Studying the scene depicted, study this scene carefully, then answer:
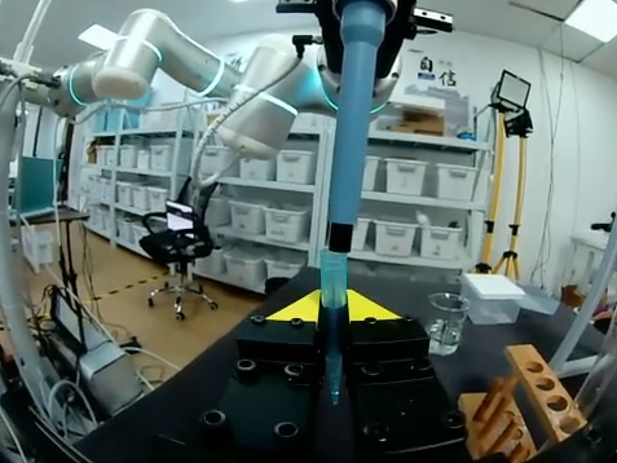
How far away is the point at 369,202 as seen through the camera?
2130mm

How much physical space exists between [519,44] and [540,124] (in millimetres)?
877

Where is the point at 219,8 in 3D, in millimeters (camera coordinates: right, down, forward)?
(-980, -2166, 1950)

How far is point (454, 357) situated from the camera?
0.332m

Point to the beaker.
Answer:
(446,322)

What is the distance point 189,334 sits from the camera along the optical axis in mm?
1532

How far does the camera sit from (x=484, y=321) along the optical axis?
0.418 metres

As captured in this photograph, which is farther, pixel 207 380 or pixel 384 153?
pixel 384 153

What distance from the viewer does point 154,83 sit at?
2840mm

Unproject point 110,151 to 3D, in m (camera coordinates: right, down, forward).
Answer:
(-2.539, -0.878, 2.682)

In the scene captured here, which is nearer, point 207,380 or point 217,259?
point 207,380

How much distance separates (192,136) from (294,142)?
1026mm

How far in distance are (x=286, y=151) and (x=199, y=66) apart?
4.714 feet

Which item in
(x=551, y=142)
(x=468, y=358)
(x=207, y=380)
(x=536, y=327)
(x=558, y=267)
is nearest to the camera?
(x=207, y=380)

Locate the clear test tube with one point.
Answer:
(330, 338)

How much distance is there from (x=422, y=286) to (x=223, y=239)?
2155 mm

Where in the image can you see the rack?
(518,402)

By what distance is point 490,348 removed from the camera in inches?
13.28

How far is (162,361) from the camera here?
1.207m

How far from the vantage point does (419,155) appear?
2050 mm
